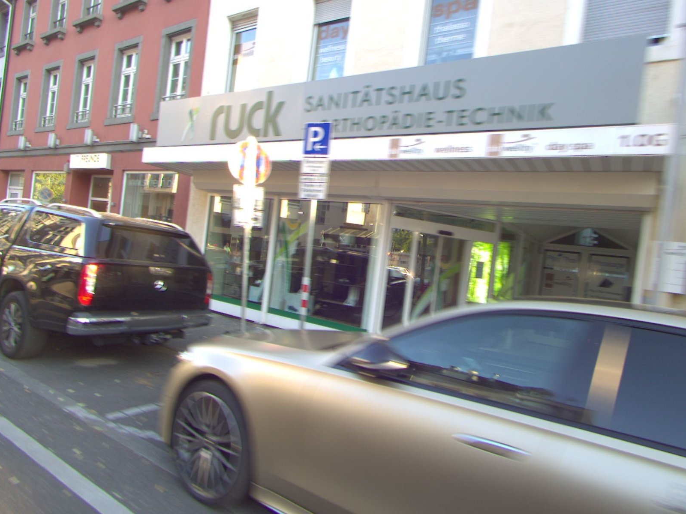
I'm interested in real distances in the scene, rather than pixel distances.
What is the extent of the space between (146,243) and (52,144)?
11697 mm

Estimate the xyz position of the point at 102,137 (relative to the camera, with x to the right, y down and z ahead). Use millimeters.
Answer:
(-6867, -3286, 12551)

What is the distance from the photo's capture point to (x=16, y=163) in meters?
15.9

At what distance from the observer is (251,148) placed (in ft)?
20.0

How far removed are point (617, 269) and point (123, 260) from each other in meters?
10.2

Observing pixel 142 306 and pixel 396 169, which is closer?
pixel 142 306

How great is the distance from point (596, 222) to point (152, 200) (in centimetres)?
1773

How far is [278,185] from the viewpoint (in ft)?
25.9

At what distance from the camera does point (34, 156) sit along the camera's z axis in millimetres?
14927

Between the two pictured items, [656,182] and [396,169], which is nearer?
[656,182]

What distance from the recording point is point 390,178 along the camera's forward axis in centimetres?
652

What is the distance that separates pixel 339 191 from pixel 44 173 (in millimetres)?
12474

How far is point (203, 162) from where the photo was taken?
25.7 ft

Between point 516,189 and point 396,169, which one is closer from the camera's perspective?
point 516,189

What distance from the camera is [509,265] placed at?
10922 mm

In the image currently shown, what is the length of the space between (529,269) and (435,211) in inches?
192

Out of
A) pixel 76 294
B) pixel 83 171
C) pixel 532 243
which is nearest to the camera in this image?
pixel 76 294

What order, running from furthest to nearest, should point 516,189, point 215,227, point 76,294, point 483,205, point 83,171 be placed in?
1. point 83,171
2. point 215,227
3. point 483,205
4. point 516,189
5. point 76,294

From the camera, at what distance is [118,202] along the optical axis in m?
11.9

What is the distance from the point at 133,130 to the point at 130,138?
225 millimetres

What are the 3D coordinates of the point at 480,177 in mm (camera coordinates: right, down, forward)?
(1912, -1054, 5795)

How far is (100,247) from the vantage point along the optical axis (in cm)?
461

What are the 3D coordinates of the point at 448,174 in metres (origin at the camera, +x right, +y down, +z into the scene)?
(1.53, -1.15, 6.07)
